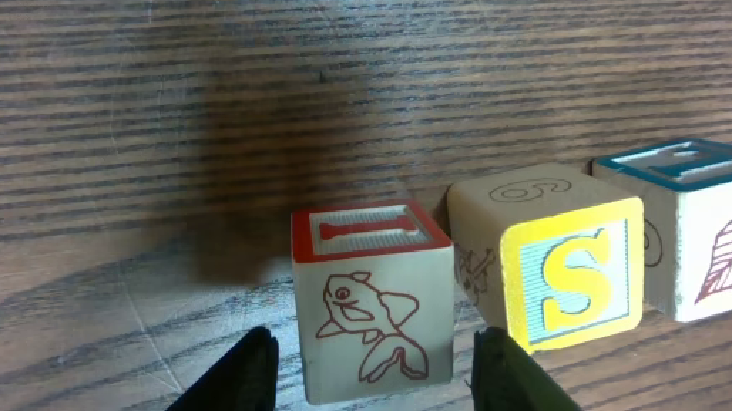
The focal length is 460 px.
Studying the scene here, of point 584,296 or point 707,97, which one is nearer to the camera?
point 584,296

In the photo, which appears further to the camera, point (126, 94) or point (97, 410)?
point (97, 410)

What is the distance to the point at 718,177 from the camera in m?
0.09

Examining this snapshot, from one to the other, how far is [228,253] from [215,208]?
11mm

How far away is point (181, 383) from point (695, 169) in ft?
0.43

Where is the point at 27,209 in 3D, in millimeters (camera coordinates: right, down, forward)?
(-72, 1, 99)

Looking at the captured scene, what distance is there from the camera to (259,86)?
98mm

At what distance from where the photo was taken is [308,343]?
85mm

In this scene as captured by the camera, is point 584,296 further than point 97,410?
No

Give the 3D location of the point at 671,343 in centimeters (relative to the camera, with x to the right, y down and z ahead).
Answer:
(9.3, 4.2, 14.0)

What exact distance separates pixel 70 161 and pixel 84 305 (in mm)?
34

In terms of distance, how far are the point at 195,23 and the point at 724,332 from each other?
0.17m

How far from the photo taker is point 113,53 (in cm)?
9.2

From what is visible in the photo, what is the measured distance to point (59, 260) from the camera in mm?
103

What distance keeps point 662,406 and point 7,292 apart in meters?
0.18

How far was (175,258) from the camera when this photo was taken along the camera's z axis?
107 mm

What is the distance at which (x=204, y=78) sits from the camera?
0.316 feet

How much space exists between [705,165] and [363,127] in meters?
0.07

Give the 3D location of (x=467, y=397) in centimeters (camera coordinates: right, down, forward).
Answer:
(2.9, 5.5, 13.3)

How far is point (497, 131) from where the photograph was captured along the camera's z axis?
110mm

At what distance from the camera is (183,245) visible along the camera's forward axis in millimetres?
106
